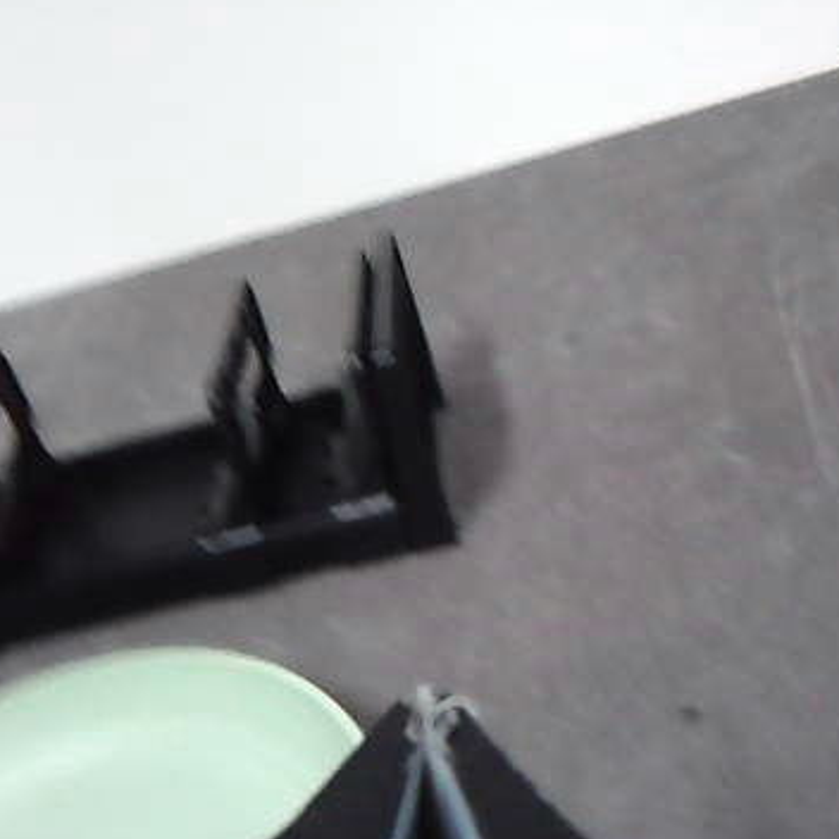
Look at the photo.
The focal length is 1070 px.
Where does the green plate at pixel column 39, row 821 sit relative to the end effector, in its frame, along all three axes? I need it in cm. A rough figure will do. 12 cm to the left, then 13 cm down, then 17 cm forward
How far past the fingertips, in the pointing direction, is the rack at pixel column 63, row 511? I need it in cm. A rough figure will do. approximately 34 cm
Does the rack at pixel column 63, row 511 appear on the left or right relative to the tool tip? left
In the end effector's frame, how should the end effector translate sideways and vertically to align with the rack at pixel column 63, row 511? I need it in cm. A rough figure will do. 17 cm to the left, then 10 cm down
